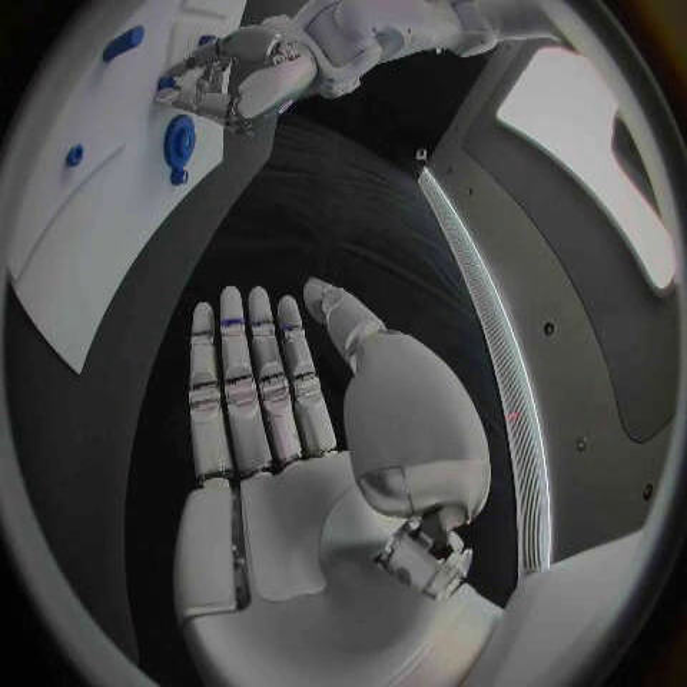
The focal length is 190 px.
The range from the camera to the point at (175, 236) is 0.22 m.
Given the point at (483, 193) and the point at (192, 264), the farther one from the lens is the point at (483, 193).
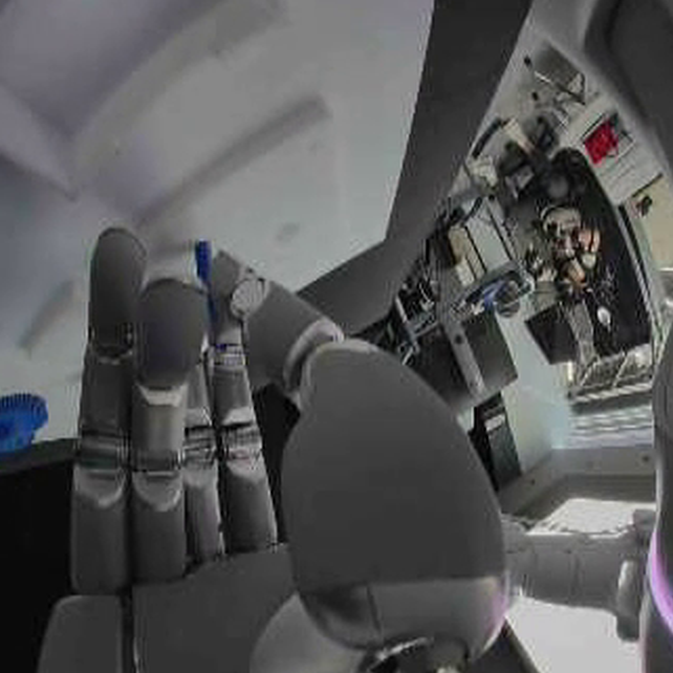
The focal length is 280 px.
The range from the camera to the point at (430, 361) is 1.33 m.
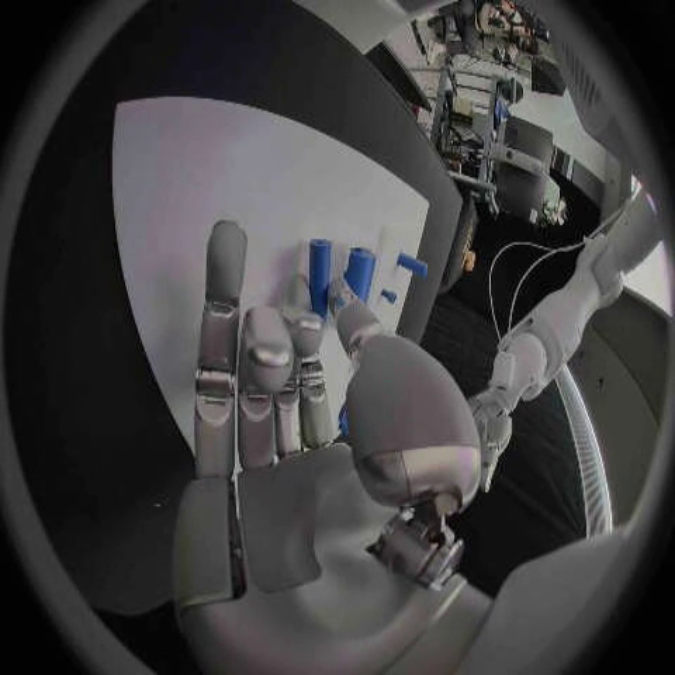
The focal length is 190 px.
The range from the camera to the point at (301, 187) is 0.11 m.
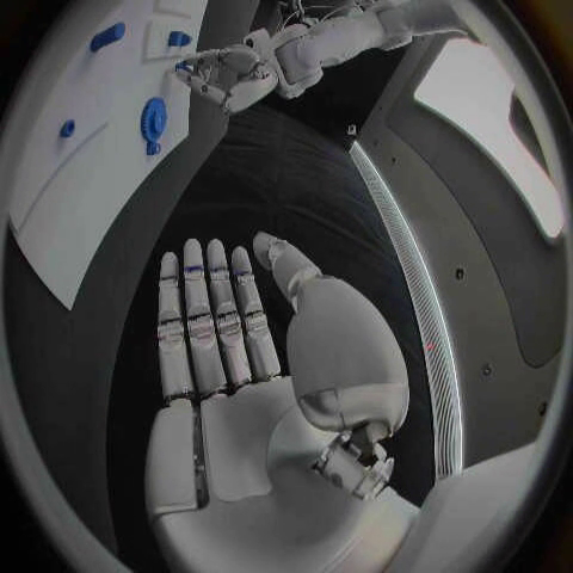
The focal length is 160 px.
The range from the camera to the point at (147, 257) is 0.27 m.
